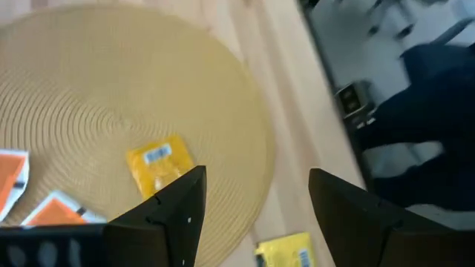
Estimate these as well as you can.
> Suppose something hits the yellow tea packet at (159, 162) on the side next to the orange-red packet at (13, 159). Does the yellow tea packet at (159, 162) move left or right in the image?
right
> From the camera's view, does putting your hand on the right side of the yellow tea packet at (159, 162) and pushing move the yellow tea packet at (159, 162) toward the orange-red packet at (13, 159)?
yes
